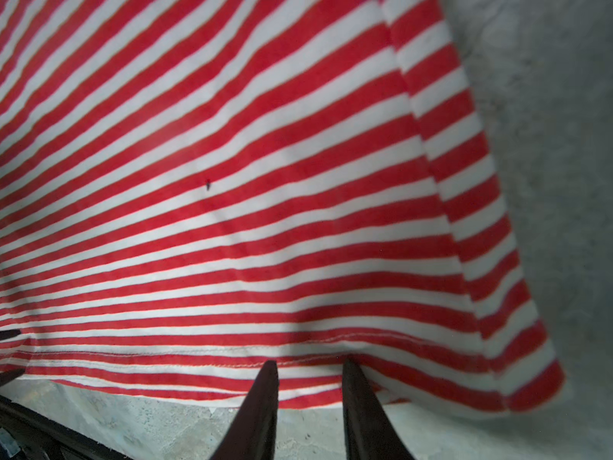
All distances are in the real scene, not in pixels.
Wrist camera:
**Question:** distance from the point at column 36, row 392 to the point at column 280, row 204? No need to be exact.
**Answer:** 34 centimeters

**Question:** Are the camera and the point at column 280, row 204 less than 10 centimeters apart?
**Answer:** Yes

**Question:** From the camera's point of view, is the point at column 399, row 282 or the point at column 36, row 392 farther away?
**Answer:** The point at column 36, row 392

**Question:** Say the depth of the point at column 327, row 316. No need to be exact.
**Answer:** 9 centimeters

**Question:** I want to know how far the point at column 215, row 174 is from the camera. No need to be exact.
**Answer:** 9 centimeters

